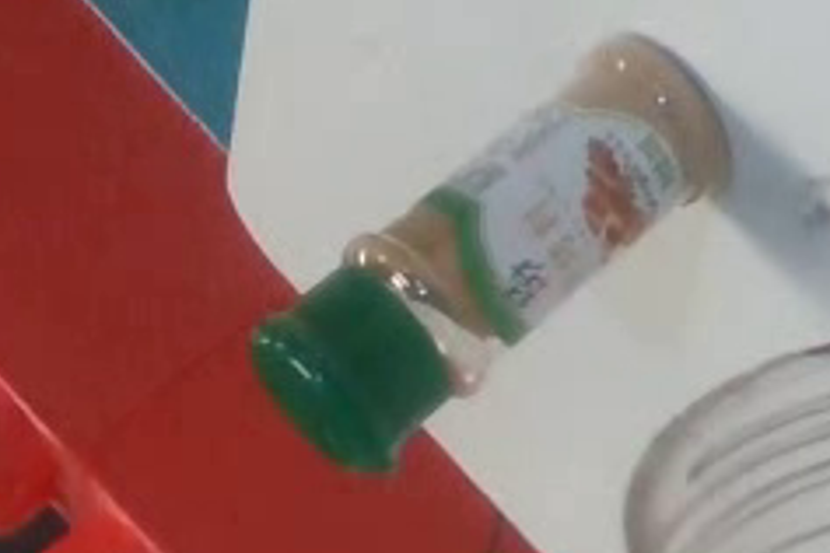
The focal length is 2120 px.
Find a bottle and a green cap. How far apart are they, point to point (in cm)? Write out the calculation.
Bottle: pixel (429, 295), depth ~ 39.8 cm
Green cap: pixel (351, 365), depth ~ 39.0 cm
Offset across the image ~ 1.9 cm
Depth offset = 39.8 - 39.0 = 0.8 cm
Total distance = sqrt(offset across the image**2 + depth offset**2) = sqrt(1.9**2 + 0.8**2) = 2.1 cm
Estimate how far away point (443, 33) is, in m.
0.49
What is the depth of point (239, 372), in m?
0.94
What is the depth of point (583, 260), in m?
0.41
